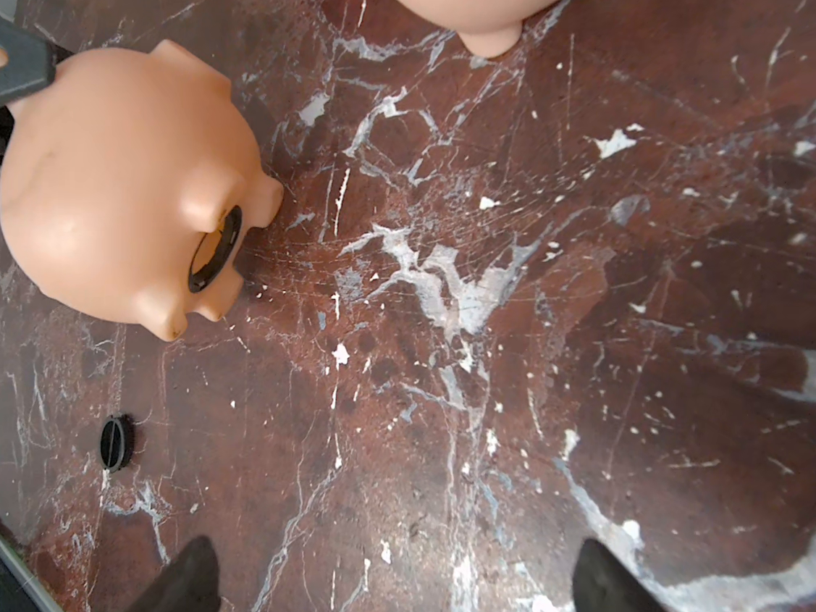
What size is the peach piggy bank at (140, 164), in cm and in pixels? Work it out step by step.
Real span: about 11.0 cm
Edges: (74, 307), (192, 55)
Span in the image = sqrt((192 - 74)^2 + (307 - 55)^2) = 278 px
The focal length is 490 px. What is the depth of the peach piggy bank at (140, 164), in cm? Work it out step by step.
Depth = focal length * real span / span in the image = 490 * 11.0 / 278 = 19.4 cm
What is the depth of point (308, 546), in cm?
23.2
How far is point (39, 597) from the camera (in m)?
0.38
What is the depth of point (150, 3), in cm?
38.9
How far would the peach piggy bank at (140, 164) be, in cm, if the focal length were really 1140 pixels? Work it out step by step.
Depth = focal length * real span / span in the image = 1140 * 11.0 / 278 = 45.1 cm
